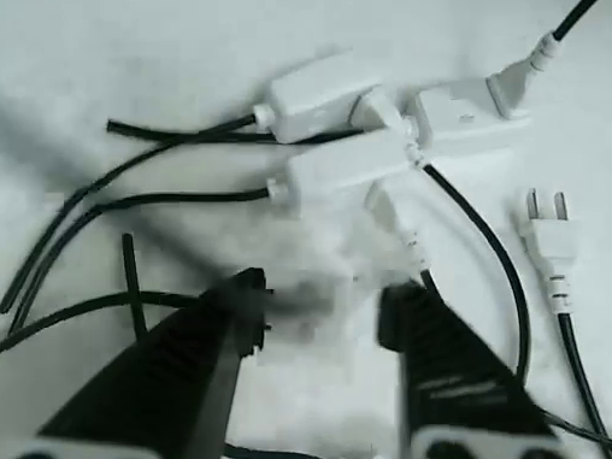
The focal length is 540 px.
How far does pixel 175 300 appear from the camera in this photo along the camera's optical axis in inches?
8.11

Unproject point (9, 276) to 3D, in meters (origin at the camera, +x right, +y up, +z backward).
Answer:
(-0.113, -0.018, -0.209)

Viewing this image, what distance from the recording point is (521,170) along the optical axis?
0.808ft

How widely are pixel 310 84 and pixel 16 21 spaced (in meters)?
0.15

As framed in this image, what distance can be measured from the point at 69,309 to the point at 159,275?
0.113 feet

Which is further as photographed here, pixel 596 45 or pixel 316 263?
pixel 596 45

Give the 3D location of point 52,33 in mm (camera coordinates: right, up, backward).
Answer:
(-119, 92, -254)

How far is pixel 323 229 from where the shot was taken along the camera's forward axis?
8.93 inches

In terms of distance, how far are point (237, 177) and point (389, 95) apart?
84 mm

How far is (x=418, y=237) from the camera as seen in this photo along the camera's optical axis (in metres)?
0.21

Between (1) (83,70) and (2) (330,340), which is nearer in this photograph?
(2) (330,340)

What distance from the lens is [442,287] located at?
222 mm

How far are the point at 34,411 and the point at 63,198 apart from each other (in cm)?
8.2

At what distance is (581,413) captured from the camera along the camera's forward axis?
0.679ft

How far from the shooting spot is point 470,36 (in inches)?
10.82

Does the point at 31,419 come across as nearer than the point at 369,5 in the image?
Yes

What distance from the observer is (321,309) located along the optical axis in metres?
0.21
